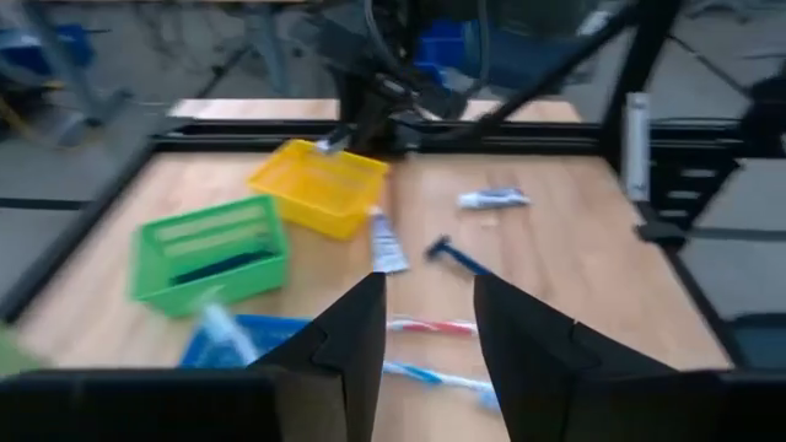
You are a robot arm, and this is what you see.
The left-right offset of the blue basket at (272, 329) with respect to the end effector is 12 cm to the left.
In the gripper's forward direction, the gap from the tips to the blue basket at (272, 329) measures 20 cm.
